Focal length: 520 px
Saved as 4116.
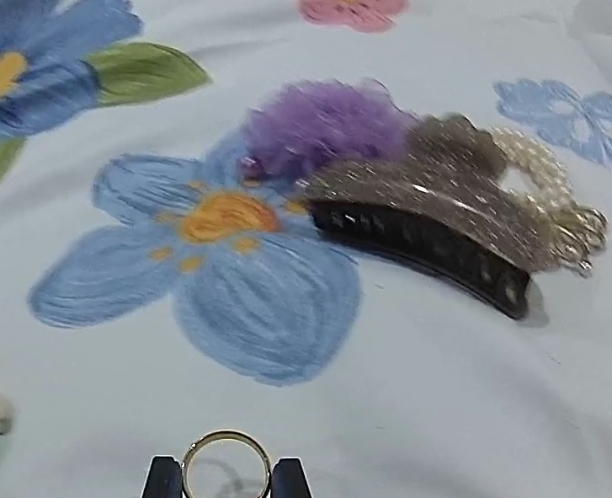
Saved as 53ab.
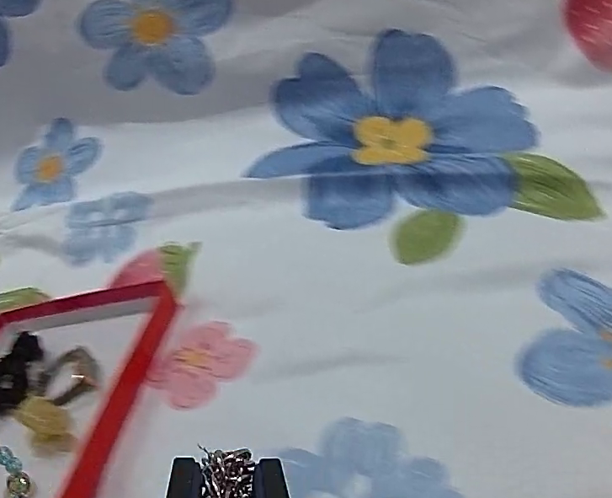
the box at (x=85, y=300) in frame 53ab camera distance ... 42.8 centimeters
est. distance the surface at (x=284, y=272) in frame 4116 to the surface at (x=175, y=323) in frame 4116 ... 4.3 centimeters
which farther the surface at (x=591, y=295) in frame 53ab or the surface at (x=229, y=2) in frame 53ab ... the surface at (x=229, y=2) in frame 53ab
